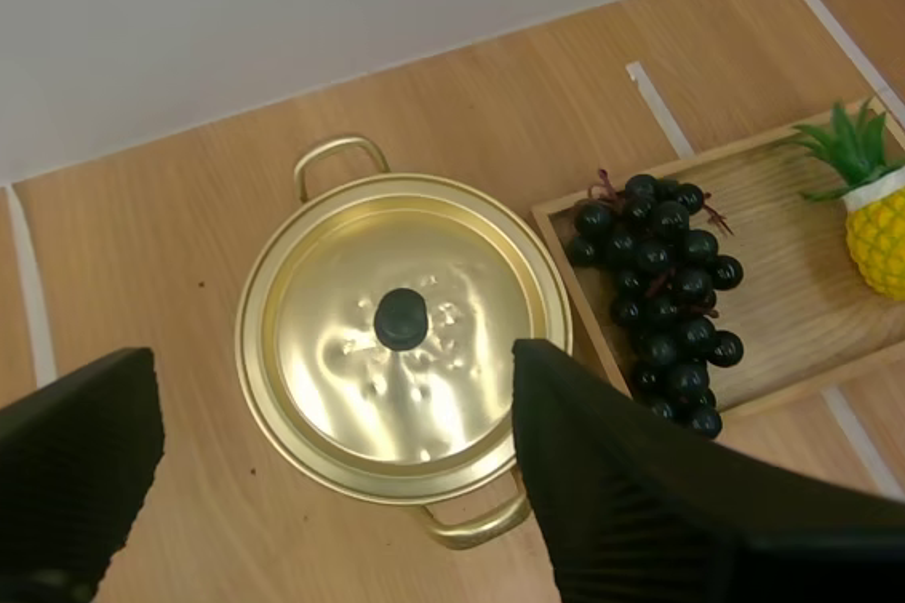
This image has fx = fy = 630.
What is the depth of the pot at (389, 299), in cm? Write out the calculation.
Actual span ≈ 16.9 cm
Edges: (340, 492), (481, 192)
Span in the image = √((481 - 340)² + (492 - 192)²) = 331 px
Distance from the camera = focal length × actual span / span in the image = 630 × 16.9 / 331 = 32.2 cm
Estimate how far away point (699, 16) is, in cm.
48.5
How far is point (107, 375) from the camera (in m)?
0.102
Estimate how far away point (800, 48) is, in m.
0.473
